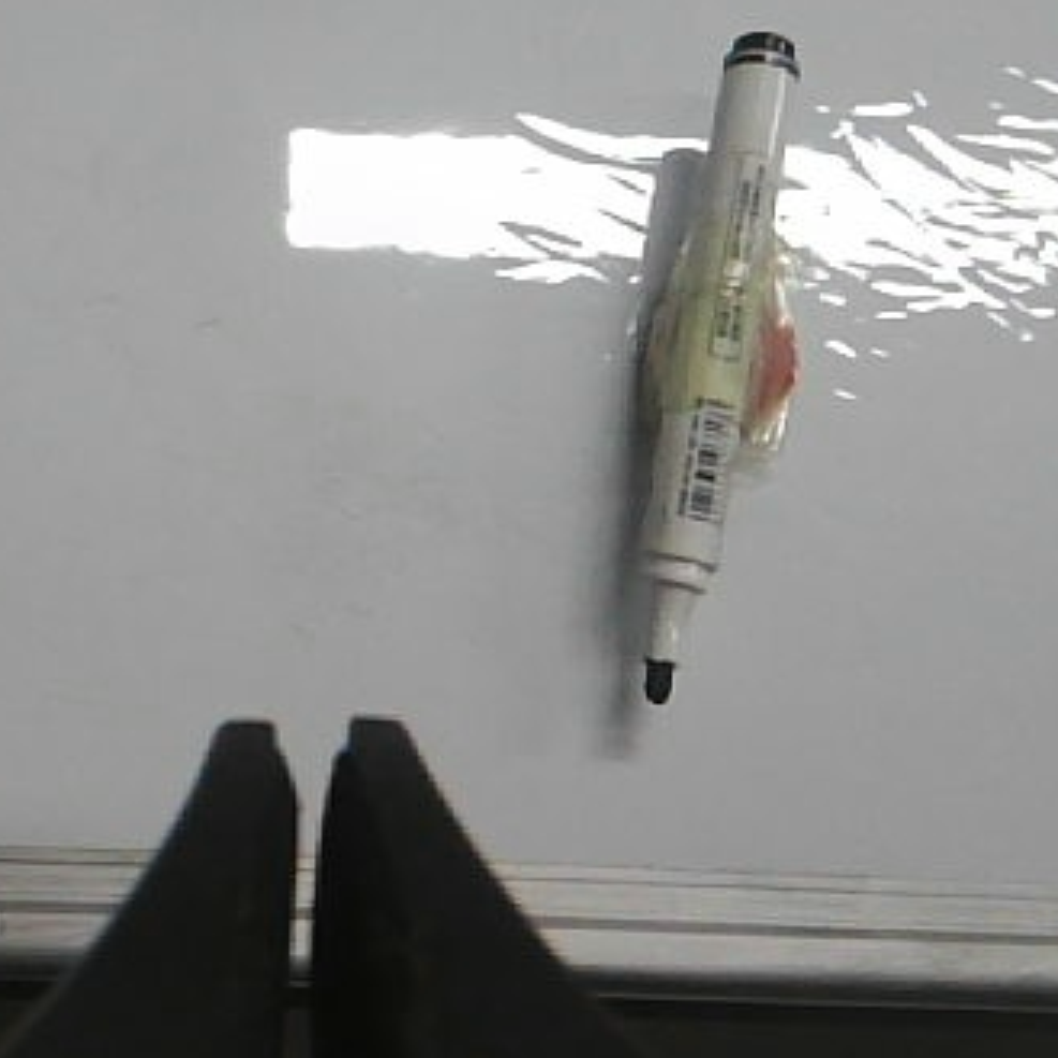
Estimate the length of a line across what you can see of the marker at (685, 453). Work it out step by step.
True size ≈ 13.9 cm
Edge pixels: (646, 688), (755, 34)
Apparent size = √((755 - 646)² + (688 - 34)²) = 663 px
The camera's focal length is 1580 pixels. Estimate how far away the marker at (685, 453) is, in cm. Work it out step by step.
Distance = focal length × true size / apparent size = 1580 × 13.9 / 663 = 33.1 cm
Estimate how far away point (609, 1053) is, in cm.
7.4
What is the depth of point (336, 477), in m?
0.329
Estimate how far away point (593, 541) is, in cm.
32.8
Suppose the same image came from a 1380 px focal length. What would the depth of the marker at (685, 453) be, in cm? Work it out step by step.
Distance = focal length × true size / apparent size = 1380 × 13.9 / 663 = 28.9 cm
